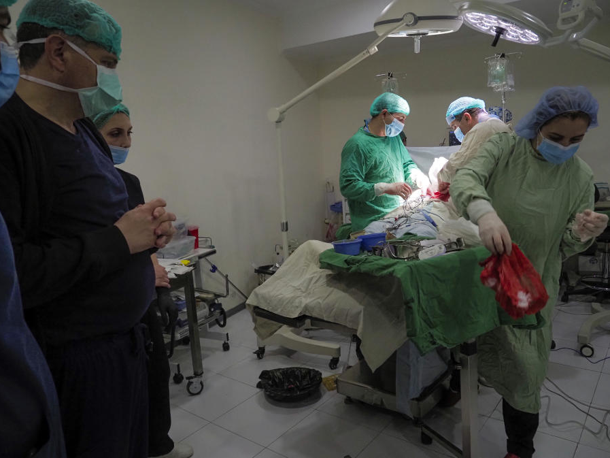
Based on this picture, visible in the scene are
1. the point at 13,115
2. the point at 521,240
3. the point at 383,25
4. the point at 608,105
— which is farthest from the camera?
the point at 608,105

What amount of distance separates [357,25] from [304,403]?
3257 millimetres

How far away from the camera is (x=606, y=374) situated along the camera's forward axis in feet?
8.50

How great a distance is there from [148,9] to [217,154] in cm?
118

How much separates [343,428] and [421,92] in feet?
12.0

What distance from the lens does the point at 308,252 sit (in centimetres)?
220

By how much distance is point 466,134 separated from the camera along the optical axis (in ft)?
8.39

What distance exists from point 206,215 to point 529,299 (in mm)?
2807

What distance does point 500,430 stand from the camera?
2.13m

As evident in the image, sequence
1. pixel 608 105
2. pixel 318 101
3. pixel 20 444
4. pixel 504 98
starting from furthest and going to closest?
pixel 318 101 → pixel 608 105 → pixel 504 98 → pixel 20 444

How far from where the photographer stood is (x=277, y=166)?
453 centimetres

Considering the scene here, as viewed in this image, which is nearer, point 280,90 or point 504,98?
point 504,98

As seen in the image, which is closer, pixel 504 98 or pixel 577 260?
pixel 504 98

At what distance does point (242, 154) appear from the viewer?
13.2 feet

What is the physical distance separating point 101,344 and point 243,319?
9.55 feet

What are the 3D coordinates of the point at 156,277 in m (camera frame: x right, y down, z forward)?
(-0.52, 0.17, 1.53)

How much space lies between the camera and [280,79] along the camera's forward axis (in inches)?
177

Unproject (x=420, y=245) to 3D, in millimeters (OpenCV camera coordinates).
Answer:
(471, 66, 1766)

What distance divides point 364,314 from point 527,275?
605 millimetres

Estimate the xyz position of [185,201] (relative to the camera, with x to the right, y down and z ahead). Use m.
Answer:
(-0.95, -0.22, 3.47)

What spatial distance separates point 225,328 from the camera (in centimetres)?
366

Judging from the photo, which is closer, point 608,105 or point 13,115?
point 13,115

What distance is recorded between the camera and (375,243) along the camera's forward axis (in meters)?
1.85
